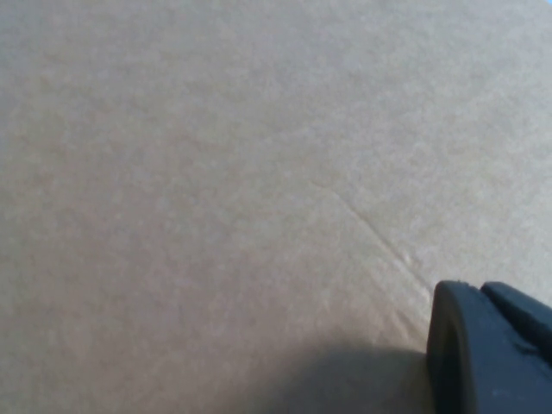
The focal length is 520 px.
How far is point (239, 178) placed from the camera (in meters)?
0.15

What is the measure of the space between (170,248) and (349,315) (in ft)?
0.15

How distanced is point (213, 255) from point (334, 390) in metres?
0.04

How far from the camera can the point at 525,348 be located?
0.286 feet

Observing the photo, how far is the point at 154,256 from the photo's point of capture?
0.419ft

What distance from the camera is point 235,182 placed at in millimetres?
145

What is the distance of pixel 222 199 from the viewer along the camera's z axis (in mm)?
141

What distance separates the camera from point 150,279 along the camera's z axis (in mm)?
124

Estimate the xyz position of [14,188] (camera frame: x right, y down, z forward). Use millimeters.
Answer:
(-65, -6, 133)

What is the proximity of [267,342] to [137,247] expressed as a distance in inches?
1.55

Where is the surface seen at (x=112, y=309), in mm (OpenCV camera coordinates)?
(-36, 21, 119)

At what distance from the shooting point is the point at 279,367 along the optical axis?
0.380ft

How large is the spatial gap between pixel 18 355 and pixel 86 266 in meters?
0.02

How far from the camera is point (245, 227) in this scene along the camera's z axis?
0.448ft

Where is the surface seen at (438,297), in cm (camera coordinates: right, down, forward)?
(3.6, 1.8, 11.2)

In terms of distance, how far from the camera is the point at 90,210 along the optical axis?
0.436 feet

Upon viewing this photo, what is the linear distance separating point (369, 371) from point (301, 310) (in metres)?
0.02
